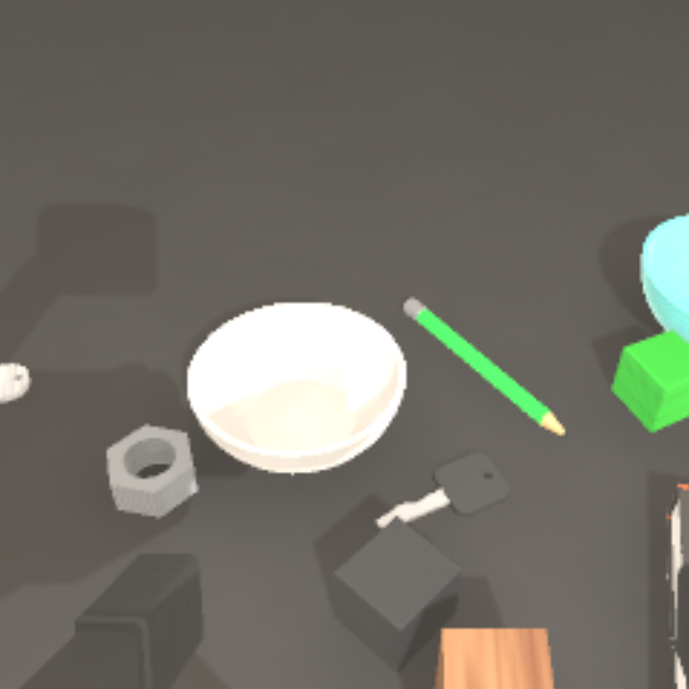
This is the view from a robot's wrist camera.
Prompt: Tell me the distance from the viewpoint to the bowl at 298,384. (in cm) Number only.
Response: 41.7

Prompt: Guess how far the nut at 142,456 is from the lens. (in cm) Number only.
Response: 38.4

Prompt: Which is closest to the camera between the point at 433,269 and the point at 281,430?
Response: point at 281,430

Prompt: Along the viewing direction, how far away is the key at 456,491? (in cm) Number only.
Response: 37.1

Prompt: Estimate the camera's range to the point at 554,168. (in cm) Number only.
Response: 56.5

